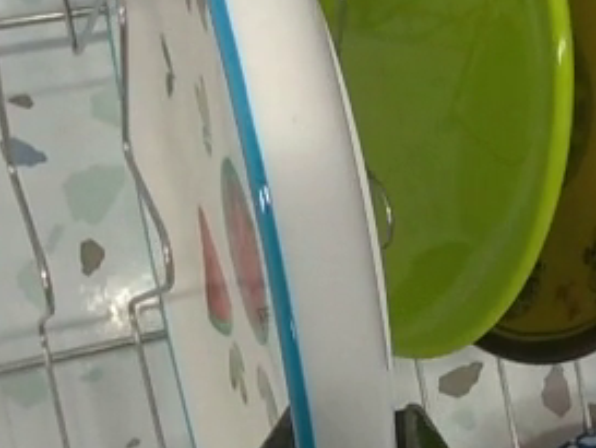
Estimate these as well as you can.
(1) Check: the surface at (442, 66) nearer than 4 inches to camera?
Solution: no
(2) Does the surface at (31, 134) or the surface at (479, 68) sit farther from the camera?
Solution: surface at (31, 134)
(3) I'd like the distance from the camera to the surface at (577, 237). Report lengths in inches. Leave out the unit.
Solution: 9.3
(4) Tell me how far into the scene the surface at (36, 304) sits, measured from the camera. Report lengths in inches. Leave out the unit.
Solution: 12.0
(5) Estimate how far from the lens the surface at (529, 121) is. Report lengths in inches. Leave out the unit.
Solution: 7.7
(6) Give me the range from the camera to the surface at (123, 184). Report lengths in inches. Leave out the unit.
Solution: 12.4
